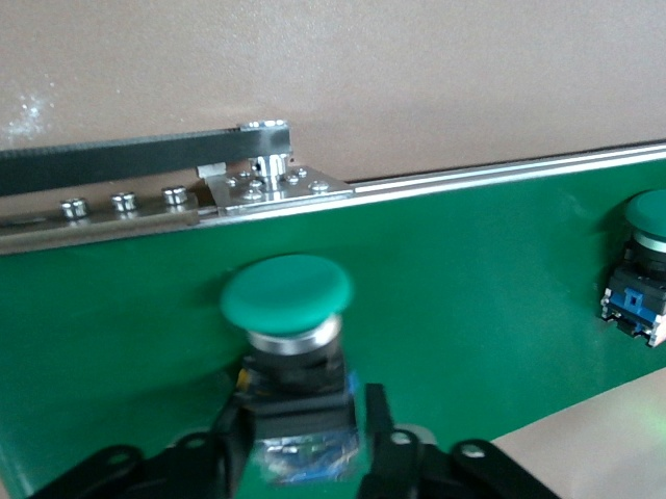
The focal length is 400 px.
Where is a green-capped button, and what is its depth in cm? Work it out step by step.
Location: (287, 293)
Endpoints: (221, 308), (351, 282)
Apparent size = √((351 − 221)² + (308 − 282)²) = 133 px
True size ≈ 4.4 cm
Depth = focal length × true size / apparent size = 400 × 4.4 / 133 = 13.2 cm
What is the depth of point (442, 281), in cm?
17.3
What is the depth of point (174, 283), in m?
0.133
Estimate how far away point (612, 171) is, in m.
0.190
